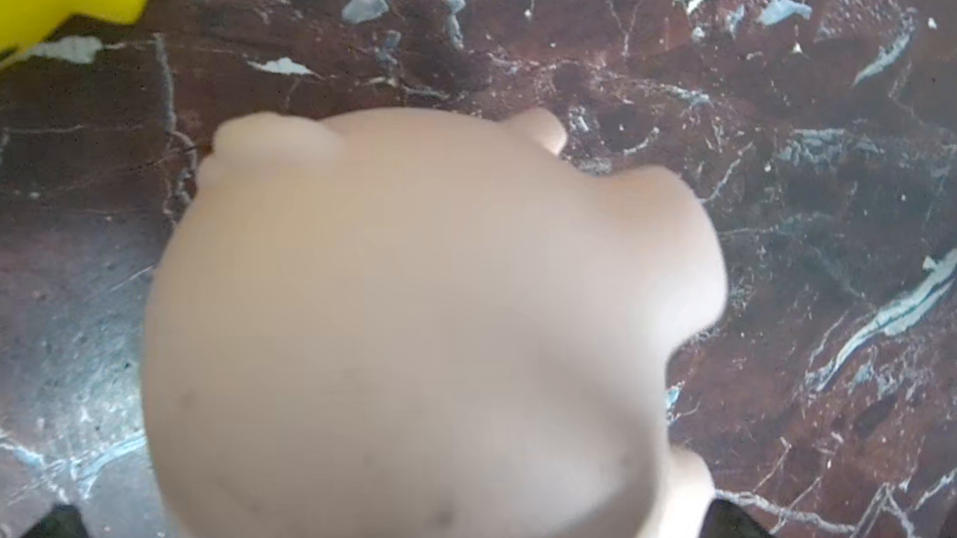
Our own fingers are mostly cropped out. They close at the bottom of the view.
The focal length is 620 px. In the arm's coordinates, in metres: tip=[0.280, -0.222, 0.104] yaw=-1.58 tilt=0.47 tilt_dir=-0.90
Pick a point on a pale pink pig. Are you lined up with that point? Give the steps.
Pale pink pig: pixel (418, 392)
Spot straight below the gripper: (391, 528)
Gap right in the image ≈ 0.001 m
Gap up in the image ≈ 0.025 m
Image right, in the arm's axes = (cos(yaw), sin(yaw)) = (cos(-1.58), sin(-1.58)) = (-0.009, -1.000)
Image up, in the arm's axes = (-sin(yaw), cos(yaw)) = (1.000, -0.009)
Move = gap right × image right + gap up × image up = 0.001 × (-0.009, -1.000) + 0.025 × (1.000, -0.009) = (0.025, -0.001) m
Target = tip + move = (0.280, -0.222) + (0.025, -0.001) = (0.305, -0.223) m
Length of the move = √(0.025² + (-0.001)²) = 0.025 m
Lined up (within 0.02 m)? 0.025 ≥ 0.02, so no
